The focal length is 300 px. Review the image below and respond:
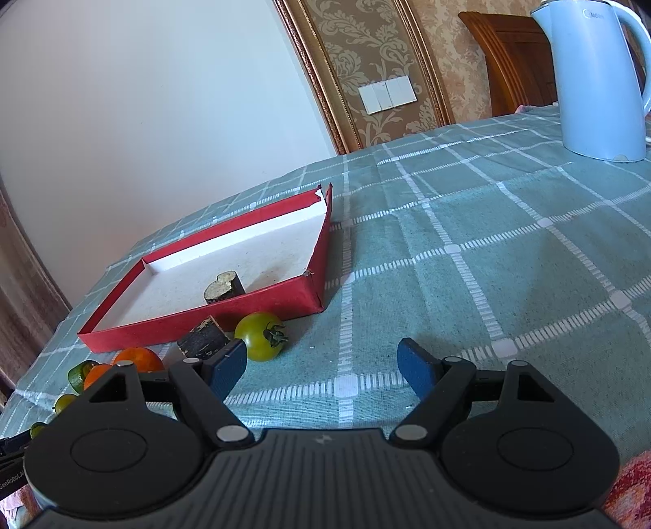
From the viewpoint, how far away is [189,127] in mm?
790

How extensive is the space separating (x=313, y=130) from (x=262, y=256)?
2.245ft

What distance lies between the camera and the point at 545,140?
348 millimetres

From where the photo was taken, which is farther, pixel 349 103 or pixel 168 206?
pixel 168 206

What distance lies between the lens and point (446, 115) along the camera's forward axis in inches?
32.77

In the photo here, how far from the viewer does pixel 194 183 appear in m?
0.871

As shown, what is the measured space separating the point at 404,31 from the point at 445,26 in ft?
0.690

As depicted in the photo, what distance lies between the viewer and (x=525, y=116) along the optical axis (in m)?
0.491

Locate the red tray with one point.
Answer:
[195, 321]

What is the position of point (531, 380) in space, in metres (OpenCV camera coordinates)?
(0.062, 0.032, 0.071)

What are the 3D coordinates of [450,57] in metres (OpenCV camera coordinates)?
(0.438, -0.738, 0.785)

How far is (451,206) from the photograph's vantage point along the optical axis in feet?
0.911

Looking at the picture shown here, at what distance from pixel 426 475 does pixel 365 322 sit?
14.8cm

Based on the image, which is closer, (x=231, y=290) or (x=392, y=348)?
(x=392, y=348)

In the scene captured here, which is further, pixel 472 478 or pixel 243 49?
pixel 243 49

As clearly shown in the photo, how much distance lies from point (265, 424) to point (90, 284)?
1.163m

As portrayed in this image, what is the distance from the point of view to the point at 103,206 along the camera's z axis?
2.705 ft

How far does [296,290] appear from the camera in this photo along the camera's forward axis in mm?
207
